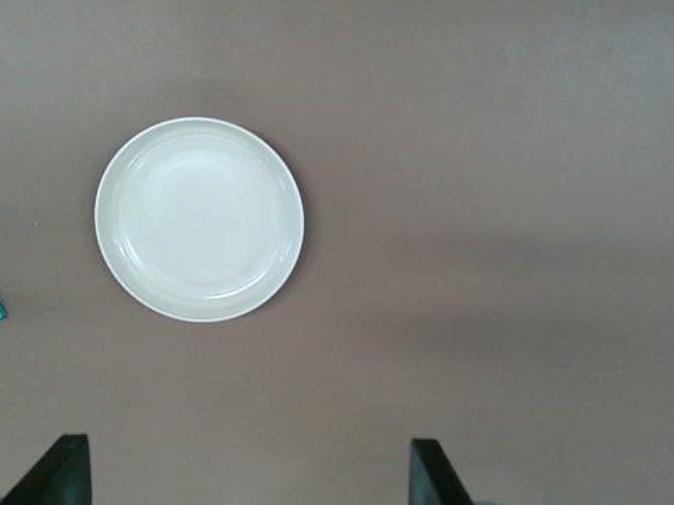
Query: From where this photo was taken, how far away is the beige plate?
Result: Maybe 54.0 centimetres.
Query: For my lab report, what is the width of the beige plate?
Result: The beige plate: about 20.1 centimetres.
